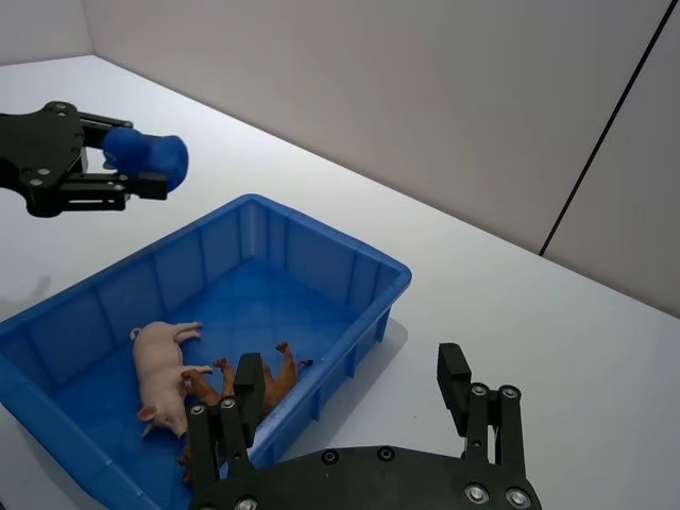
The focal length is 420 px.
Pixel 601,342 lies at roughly 40.4 cm from the camera.
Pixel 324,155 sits 64.7 cm from the camera.
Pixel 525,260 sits 49.1 cm from the camera.
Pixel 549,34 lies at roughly 40.3 cm from the camera.
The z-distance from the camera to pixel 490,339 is 39.3 cm.
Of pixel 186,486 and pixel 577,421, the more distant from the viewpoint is pixel 577,421.
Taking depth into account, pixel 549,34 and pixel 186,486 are 49.1 cm apart.
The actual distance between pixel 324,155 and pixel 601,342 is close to 44.0 cm.
